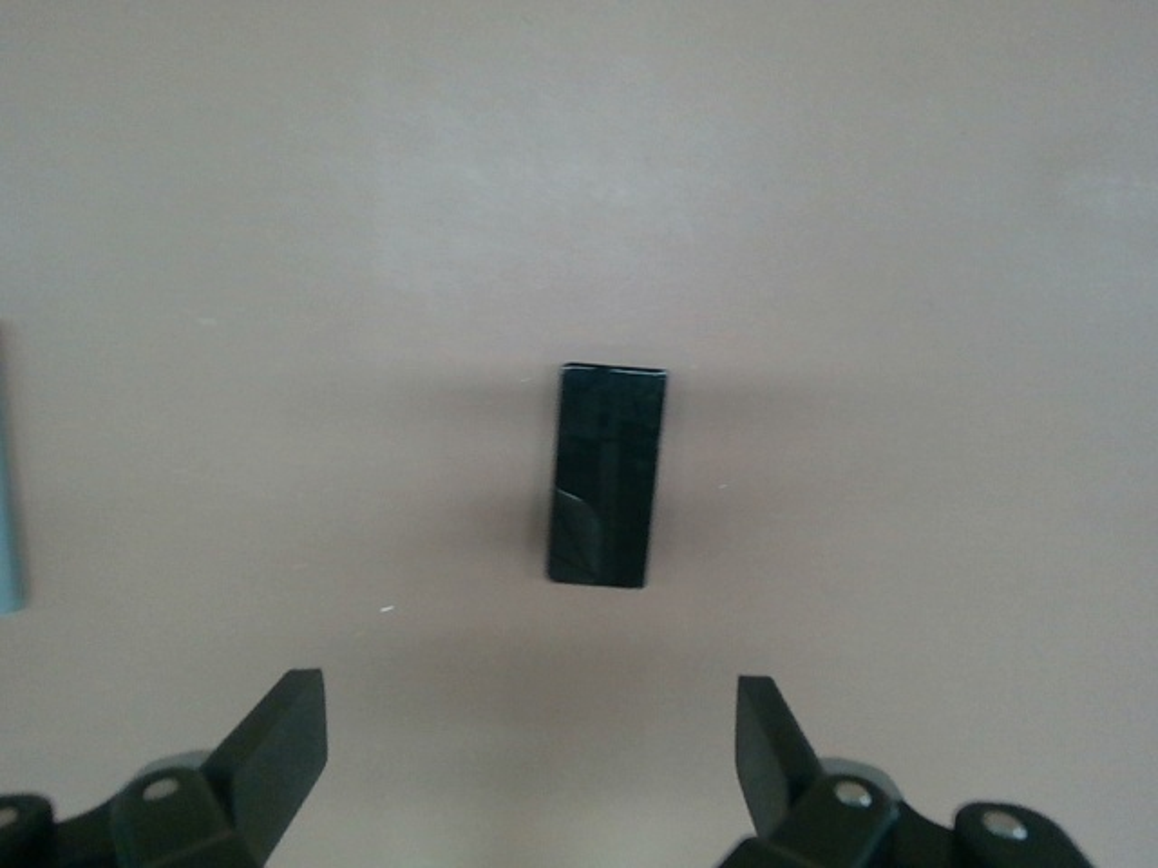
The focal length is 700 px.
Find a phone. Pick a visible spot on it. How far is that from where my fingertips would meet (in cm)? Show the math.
Where the fingertips would meet: pixel (537, 691), depth ≈ 16.4 cm
Phone: pixel (608, 474), depth ≈ 48.6 cm
Forward = object depth - fingertip depth = 48.6 - 16.4 = 32.2 cm
Right of the fingertips ≈ 2.8 cm
Down from the fingertips ≈ -3.4 cm
Straight-line distance = √(forward² + right² + down²) = √(32.2² + 2.8² + (-3.4)²) = 32.5 cm
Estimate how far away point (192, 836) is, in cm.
9.8
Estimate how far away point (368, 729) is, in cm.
53.2
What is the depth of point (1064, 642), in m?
0.525
